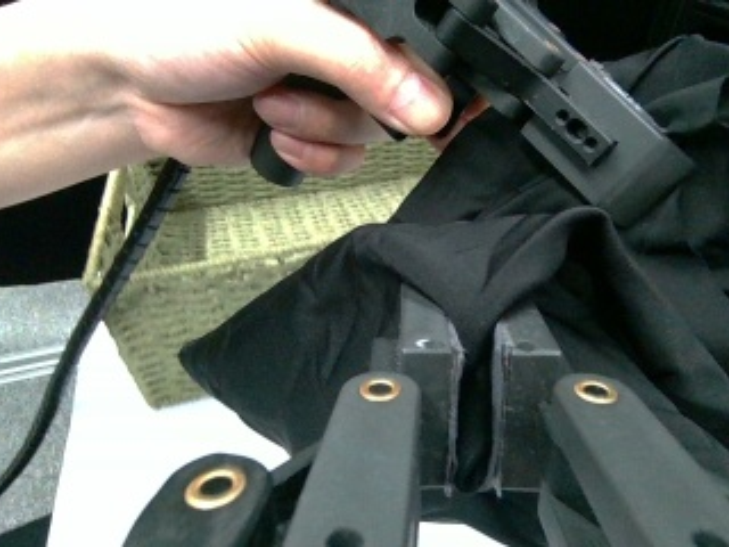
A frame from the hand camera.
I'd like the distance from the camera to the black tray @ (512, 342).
Not visible

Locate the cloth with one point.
(474, 283)

